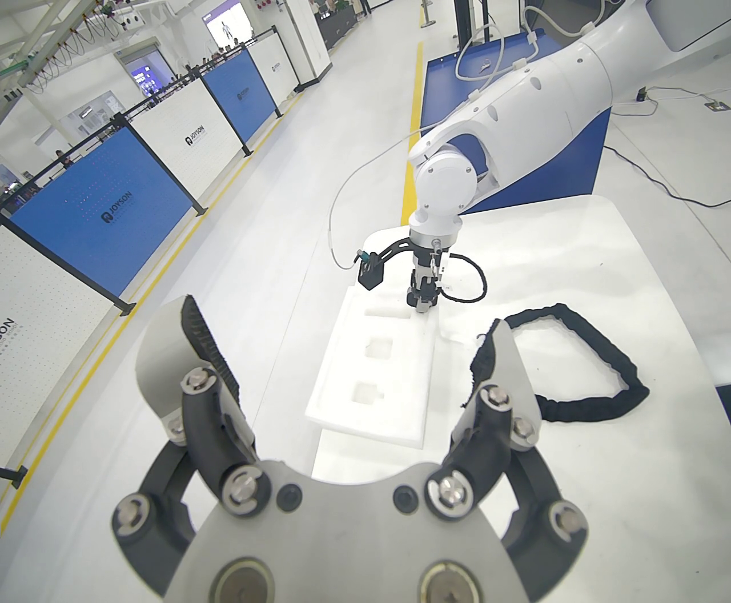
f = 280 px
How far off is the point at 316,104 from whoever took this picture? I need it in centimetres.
roughly 430.6 centimetres

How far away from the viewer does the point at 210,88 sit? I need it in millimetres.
roughly 3448 millimetres

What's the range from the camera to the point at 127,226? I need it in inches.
roughly 99.5 inches

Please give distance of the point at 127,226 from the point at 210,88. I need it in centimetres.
roughly 232.7 centimetres

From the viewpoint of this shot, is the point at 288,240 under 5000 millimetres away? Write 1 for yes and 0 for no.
1

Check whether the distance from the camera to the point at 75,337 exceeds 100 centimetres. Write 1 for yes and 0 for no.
1

